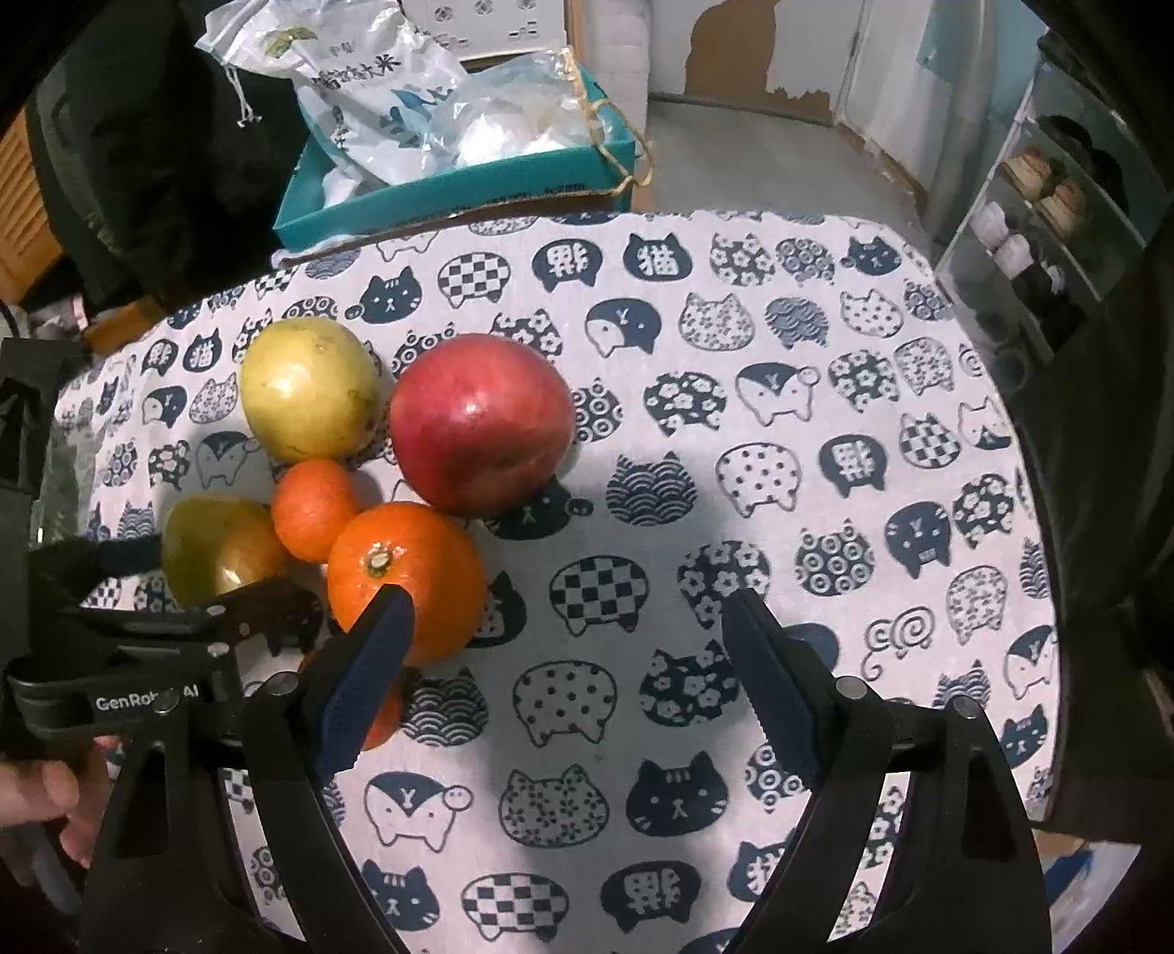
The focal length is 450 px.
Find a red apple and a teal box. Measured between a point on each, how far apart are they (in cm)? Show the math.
Red apple: pixel (478, 415), depth ≈ 14.5 cm
Teal box: pixel (303, 223), depth ≈ 31.8 cm
Gap in the image plane ≈ 30.1 cm
Depth gap = 31.8 − 14.5 = 17.3 cm
Straight-line distance = √(gap in the image plane² + depth gap²) = √(30.1² + 17.3²) = 34.7 cm
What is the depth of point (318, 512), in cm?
16.5
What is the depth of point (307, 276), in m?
0.238
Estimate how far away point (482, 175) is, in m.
0.328
